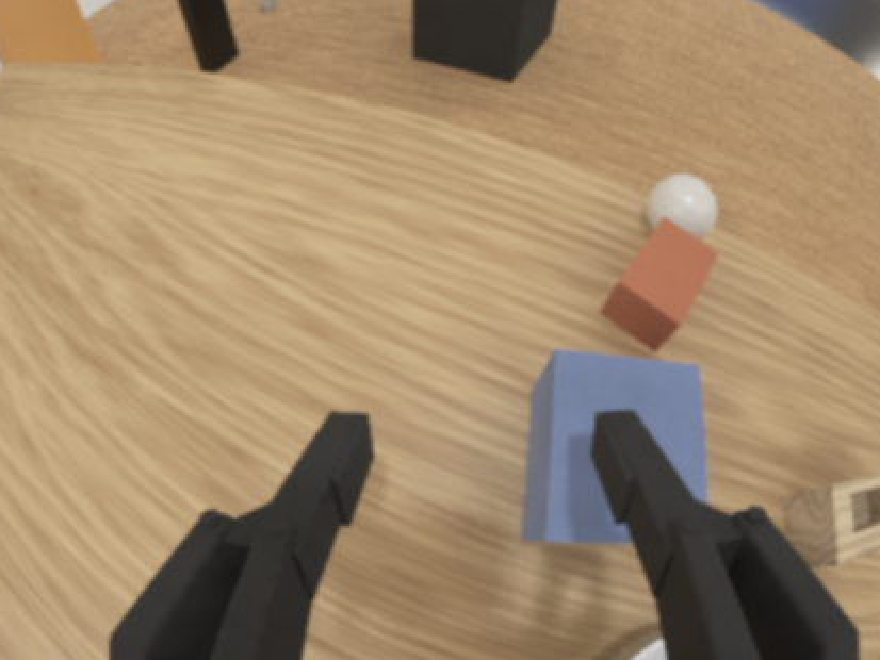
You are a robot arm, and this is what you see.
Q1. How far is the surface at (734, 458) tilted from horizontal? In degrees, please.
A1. 0 degrees

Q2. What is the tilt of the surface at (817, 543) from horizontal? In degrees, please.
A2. 90 degrees

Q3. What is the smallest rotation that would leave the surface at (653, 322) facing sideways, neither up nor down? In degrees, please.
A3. 1 degree

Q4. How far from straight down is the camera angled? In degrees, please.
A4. 26 degrees

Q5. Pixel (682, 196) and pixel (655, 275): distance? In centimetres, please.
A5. 6 centimeters

